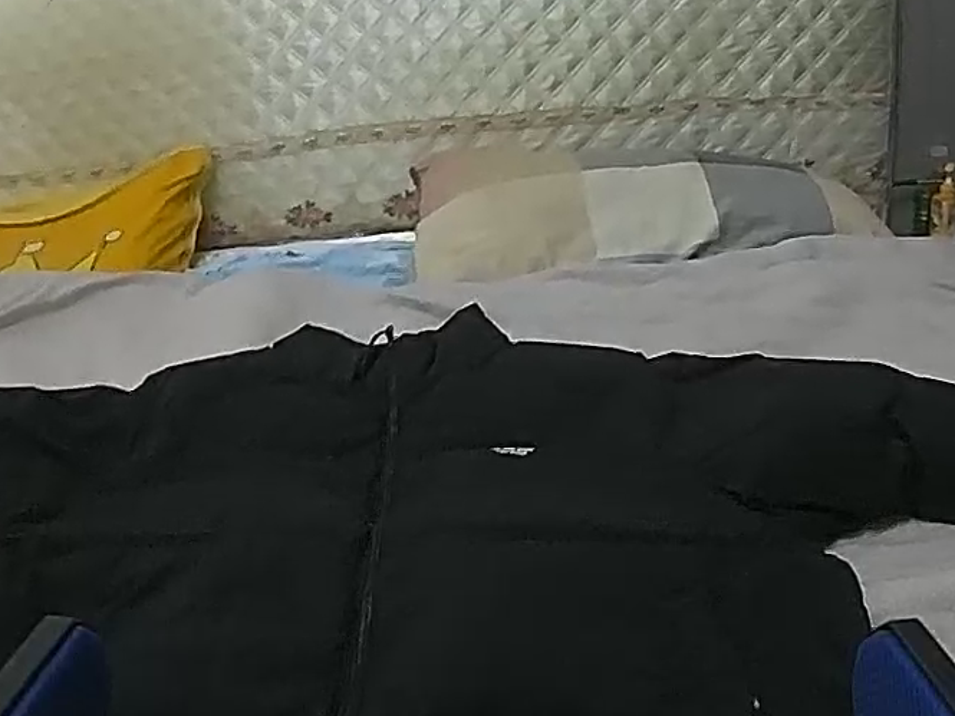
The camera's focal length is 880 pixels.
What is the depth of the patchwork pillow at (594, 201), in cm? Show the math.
Real size ≈ 57.6 cm
Edge pixels: (420, 220), (818, 177)
Size in the image = √((818 - 420)² + (220 - 177)²) = 400 px
Depth = focal length · real size / size in the image = 880 · 57.6 / 400 = 126.7 cm
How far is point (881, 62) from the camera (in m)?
1.31
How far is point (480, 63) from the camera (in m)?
1.34
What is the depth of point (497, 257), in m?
1.13
